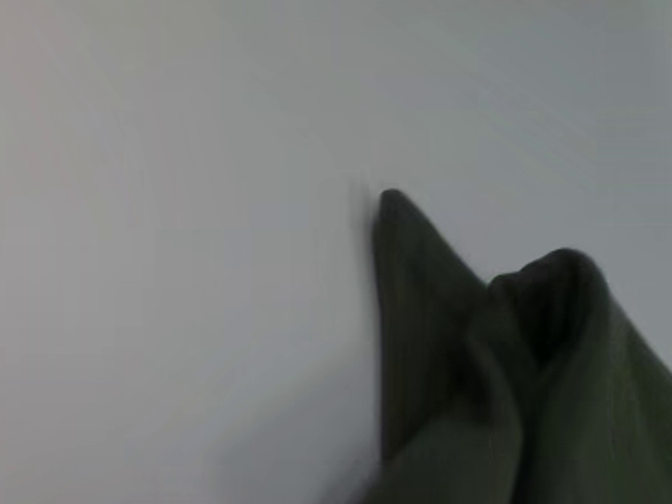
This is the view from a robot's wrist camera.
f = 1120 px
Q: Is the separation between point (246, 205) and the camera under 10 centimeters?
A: No
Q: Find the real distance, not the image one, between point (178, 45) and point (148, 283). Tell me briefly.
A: Straight-line distance, point (178, 45) to point (148, 283): 8.3 centimeters.
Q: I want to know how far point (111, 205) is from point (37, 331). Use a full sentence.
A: The straight-line distance between point (111, 205) and point (37, 331) is 4.3 centimeters.
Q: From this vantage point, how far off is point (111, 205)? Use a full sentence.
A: Measured from the camera, point (111, 205) is 23.8 centimeters away.
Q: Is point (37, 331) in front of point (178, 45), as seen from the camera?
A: Yes
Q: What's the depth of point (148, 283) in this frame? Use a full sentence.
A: Point (148, 283) is at a depth of 23.4 centimeters.
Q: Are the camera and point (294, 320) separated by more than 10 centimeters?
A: Yes
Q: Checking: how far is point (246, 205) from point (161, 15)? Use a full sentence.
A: The vector from point (246, 205) to point (161, 15) has a length of 5.6 centimeters.
